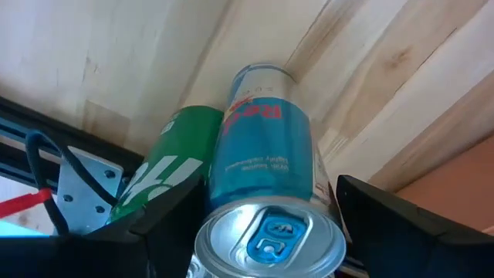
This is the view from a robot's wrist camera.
Q1. Can you tell me if the green can @ <181, 154> is right or left of the silver-blue can @ <270, 235> in this shot?
A1. Left.

Q2. Toward the green can @ <181, 154> in the image: is the silver-blue can @ <270, 235> moved up or down?
A2. Up.

Q3. To end up at the silver-blue can @ <270, 235>, does the green can @ <181, 154> have to move farther from the camera or closer to it?
A3. Closer.

